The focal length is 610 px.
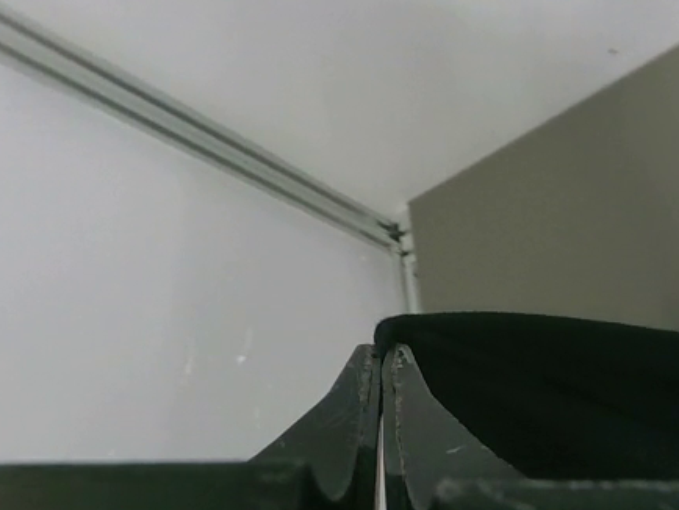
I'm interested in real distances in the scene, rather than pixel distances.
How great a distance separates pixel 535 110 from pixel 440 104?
0.344 ft

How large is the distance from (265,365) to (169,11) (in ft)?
1.07

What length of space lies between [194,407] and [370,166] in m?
0.34

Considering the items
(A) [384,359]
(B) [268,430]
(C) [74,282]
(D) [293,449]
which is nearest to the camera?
(D) [293,449]

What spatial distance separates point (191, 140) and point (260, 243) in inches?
4.84

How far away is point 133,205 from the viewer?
556mm

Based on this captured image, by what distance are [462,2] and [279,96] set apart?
0.650 ft

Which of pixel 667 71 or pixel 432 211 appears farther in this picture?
pixel 432 211

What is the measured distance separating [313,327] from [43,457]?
0.30m

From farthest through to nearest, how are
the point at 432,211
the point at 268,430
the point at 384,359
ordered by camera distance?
1. the point at 432,211
2. the point at 268,430
3. the point at 384,359

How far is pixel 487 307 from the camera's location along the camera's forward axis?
63.4 cm

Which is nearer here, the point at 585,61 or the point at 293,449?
the point at 293,449

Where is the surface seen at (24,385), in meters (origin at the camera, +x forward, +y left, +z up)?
(0.431, 0.217, -0.091)

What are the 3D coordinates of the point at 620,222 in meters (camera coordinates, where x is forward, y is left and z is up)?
(0.550, -0.260, 0.030)

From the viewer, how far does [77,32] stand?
553 millimetres

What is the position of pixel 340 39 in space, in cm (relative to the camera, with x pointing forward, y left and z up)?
(56.7, -0.2, 19.6)

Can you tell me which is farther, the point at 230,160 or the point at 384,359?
the point at 230,160

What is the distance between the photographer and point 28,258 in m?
0.47

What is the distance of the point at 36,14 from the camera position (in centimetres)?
53.6

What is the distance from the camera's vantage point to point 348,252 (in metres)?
0.75

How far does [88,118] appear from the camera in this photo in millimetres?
558

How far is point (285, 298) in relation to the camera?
64.1cm

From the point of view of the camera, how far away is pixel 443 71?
60.0 cm
